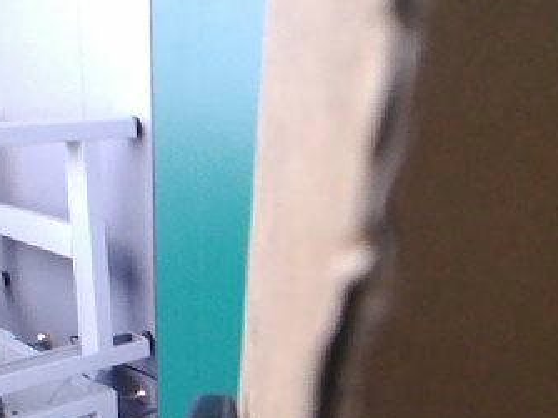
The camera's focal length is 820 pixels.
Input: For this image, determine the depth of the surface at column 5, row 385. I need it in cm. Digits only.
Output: 180.9
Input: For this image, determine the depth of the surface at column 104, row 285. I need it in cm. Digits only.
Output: 204.7
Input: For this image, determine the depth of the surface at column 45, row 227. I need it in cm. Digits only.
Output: 228.5
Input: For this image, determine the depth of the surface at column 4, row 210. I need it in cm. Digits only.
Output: 254.7
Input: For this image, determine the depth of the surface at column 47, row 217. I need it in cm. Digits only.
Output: 231.3
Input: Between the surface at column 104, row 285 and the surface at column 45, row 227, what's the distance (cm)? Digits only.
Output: 35.0
